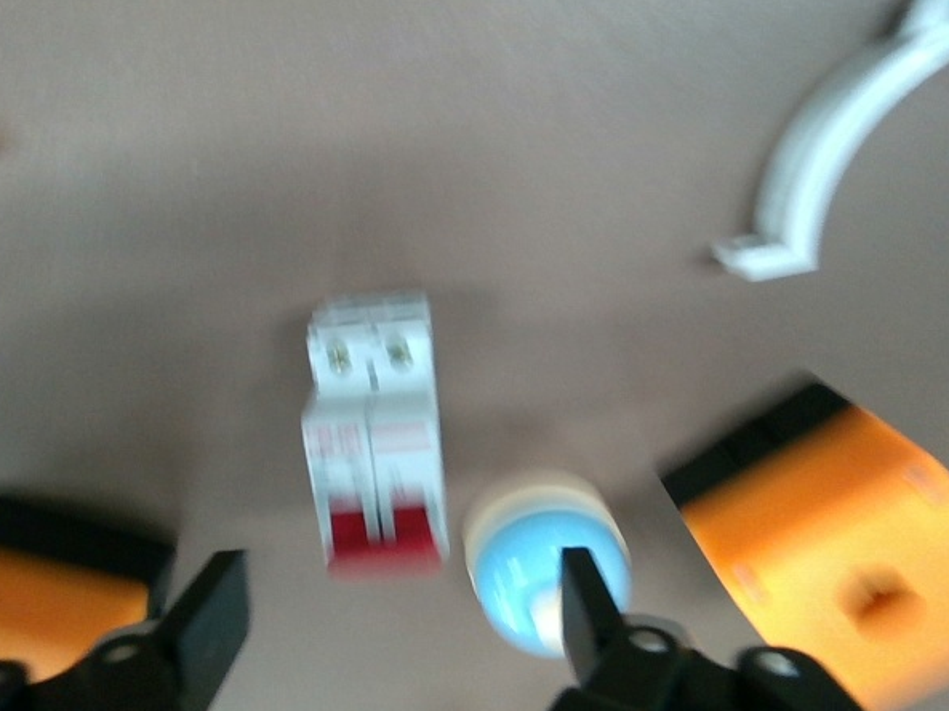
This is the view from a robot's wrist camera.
how much do i slide the jaws over and up or down so they're lined up on the orange box at (826, 530)

right by 12.6 centimetres, up by 0.0 centimetres

Determine if the end effector, advanced 0.99 centimetres along its pointing direction, would still be short of the orange box at (826, 530).

yes

